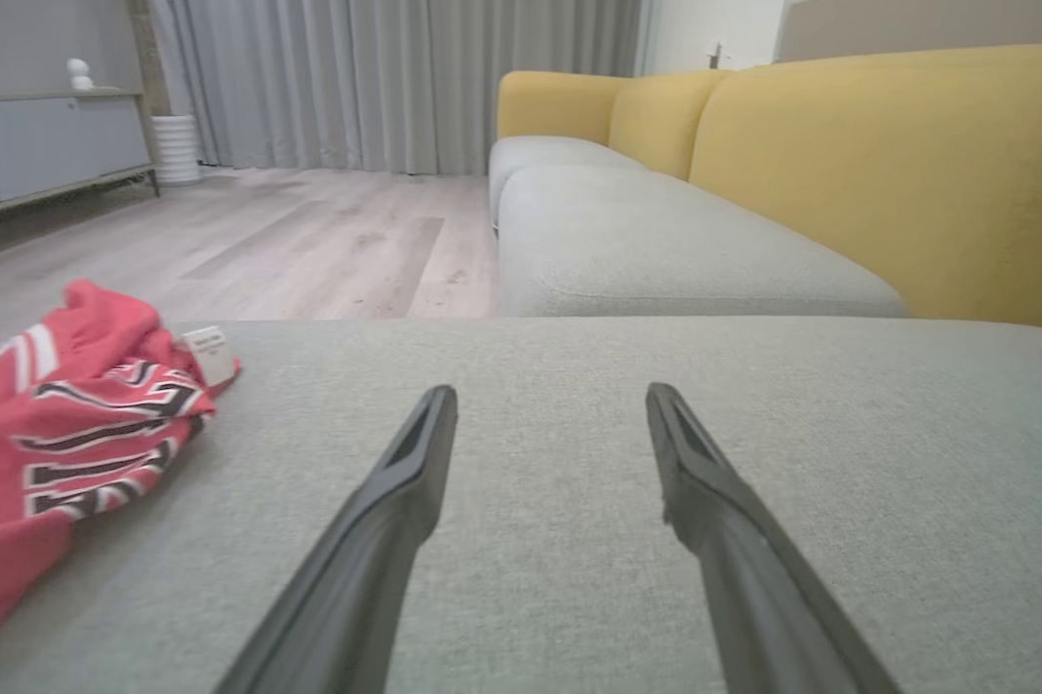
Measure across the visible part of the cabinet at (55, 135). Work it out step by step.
Real size ≈ 32.0 cm
Opposite edges: (46, 98), (68, 186)
Size in the image = √((68 − 46)² + (186 − 98)²) = 91 px
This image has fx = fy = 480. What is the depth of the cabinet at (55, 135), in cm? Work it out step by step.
Depth = focal length × real size ÷ size in the image = 480 × 32.0 ÷ 91 = 168.8 cm
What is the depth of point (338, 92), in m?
3.161
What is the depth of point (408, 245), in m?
1.864
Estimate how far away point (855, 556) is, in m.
0.202
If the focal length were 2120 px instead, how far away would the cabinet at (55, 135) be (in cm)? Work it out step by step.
Depth = focal length × real size ÷ size in the image = 2120 × 32.0 ÷ 91 = 745.5 cm
